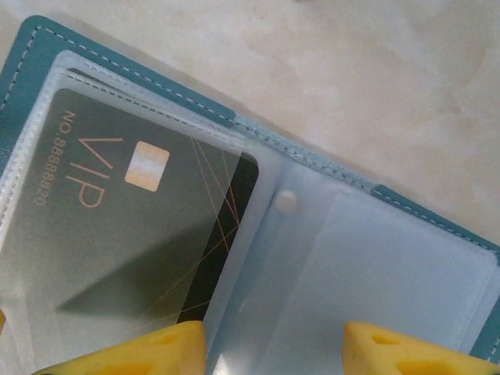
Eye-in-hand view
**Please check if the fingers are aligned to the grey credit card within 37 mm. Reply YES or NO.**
NO

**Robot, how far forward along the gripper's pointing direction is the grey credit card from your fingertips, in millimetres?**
About 12 mm.

